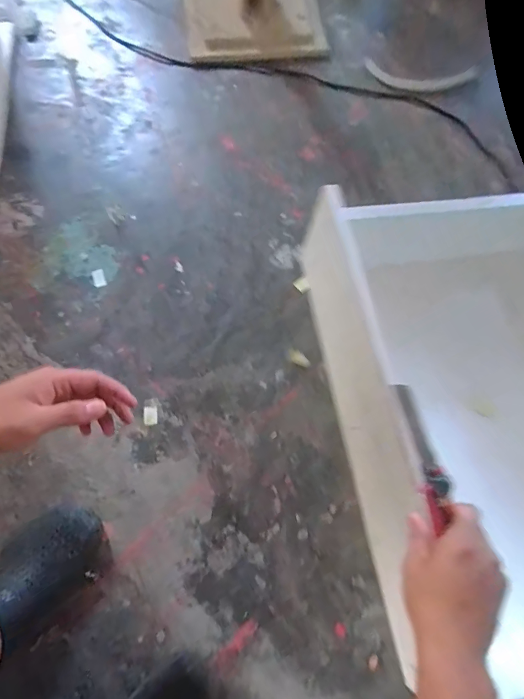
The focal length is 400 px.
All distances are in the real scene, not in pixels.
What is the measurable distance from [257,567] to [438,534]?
0.308 meters

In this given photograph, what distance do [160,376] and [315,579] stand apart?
39.4 centimetres

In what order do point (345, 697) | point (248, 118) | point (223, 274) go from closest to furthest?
1. point (345, 697)
2. point (223, 274)
3. point (248, 118)

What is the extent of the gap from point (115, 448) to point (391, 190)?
708 mm

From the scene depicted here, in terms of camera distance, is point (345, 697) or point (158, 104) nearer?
point (345, 697)

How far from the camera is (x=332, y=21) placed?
3.140 ft

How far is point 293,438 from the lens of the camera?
2.136 ft

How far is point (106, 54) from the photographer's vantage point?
3.102 ft

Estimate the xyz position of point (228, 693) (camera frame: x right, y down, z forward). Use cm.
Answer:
(-4.4, 45.7, 53.6)

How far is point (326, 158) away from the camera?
2.726 ft

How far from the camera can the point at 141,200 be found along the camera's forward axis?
80.0cm

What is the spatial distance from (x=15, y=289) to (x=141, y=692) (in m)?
0.664

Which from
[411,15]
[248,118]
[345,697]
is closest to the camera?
[345,697]

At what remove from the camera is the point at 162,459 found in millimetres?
637

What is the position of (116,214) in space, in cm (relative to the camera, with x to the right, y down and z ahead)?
(-28.5, -26.4, 78.9)

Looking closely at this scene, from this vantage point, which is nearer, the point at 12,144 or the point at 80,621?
the point at 80,621

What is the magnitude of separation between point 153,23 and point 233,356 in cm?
92.7

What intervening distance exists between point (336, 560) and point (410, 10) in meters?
1.207

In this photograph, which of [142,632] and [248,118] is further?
[248,118]

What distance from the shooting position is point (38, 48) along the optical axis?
3.151 ft

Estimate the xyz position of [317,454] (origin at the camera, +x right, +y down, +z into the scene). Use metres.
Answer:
(0.089, 0.166, 0.639)

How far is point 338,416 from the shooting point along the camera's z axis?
0.643m

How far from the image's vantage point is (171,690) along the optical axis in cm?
52.8
